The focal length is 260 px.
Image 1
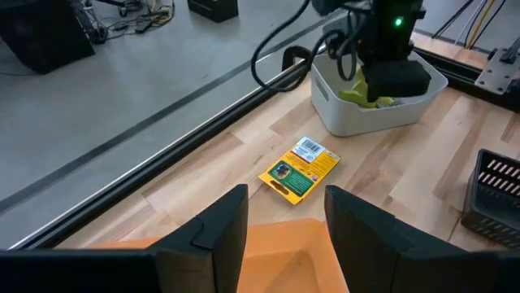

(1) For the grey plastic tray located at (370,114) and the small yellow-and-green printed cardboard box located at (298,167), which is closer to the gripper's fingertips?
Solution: small yellow-and-green printed cardboard box
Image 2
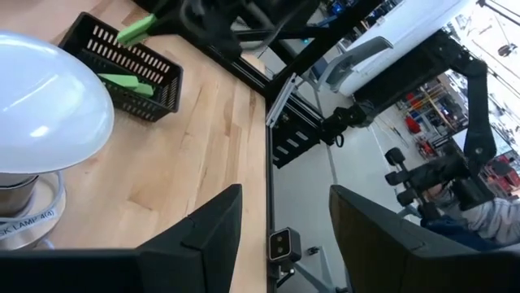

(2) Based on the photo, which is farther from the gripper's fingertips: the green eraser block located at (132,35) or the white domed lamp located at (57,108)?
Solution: green eraser block
